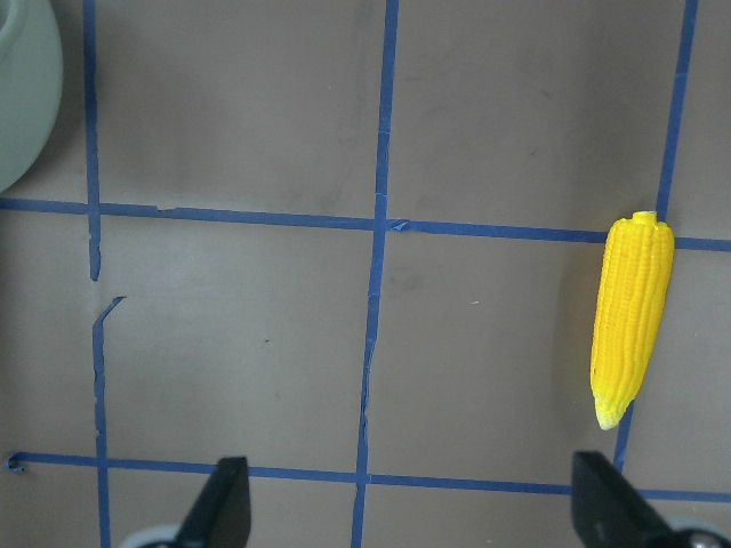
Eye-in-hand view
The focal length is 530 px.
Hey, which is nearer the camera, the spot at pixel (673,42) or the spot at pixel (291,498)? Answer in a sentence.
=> Looking at the spot at pixel (673,42) and the spot at pixel (291,498), what sits nearer the lens is the spot at pixel (673,42).
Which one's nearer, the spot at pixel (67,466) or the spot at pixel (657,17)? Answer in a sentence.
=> The spot at pixel (67,466) and the spot at pixel (657,17) differ in depth, and the closer of them is the spot at pixel (657,17).
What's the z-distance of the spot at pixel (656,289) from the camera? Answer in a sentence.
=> From the lens, the spot at pixel (656,289) is about 41.5 cm away.
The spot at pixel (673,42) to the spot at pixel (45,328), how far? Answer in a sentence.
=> The vector from the spot at pixel (673,42) to the spot at pixel (45,328) has a length of 58.3 cm.
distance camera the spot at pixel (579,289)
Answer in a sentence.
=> The distance between the camera and the spot at pixel (579,289) comes out to 46.1 cm.
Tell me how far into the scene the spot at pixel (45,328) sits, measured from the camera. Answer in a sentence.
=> Relative to the camera, the spot at pixel (45,328) sits at a depth of 47.3 cm.
